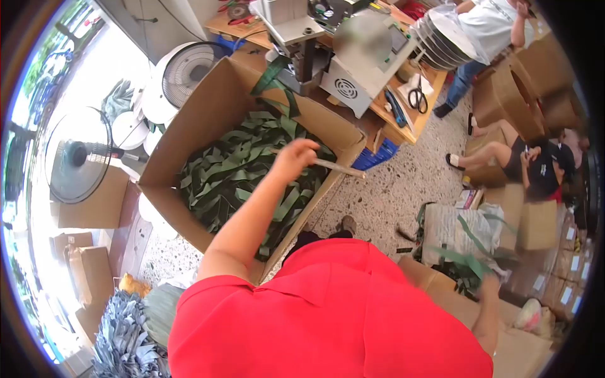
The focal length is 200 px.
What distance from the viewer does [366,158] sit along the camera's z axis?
0.92 meters

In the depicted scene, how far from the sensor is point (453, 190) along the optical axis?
1383 mm

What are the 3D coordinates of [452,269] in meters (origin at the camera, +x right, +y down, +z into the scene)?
(1.108, 0.554, 1.041)

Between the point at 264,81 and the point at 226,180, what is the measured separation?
405 millimetres

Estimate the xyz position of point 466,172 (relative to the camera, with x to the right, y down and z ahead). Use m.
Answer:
(1.475, -0.198, 1.278)

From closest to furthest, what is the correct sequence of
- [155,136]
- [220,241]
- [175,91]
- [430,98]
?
[220,241]
[430,98]
[175,91]
[155,136]

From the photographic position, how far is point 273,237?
2.517ft

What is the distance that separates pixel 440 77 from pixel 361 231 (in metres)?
1.11

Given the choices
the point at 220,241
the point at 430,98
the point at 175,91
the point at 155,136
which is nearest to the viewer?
the point at 220,241

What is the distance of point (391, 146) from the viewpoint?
0.72 metres

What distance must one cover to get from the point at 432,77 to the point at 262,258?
1.09 metres

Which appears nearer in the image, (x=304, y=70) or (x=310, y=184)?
(x=304, y=70)

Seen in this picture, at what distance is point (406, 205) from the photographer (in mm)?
1345

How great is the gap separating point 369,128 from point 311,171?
330 mm

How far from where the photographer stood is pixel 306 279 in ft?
0.69

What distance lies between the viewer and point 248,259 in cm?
34.7

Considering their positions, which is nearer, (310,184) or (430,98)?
(430,98)

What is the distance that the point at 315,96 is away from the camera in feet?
1.99

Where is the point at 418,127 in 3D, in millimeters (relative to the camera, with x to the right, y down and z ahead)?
(421, -242, 589)

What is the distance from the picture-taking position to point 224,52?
77.9 centimetres

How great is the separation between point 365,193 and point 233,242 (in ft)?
3.84

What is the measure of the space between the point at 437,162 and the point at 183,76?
1921 millimetres

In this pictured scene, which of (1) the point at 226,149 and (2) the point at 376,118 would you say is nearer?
(2) the point at 376,118
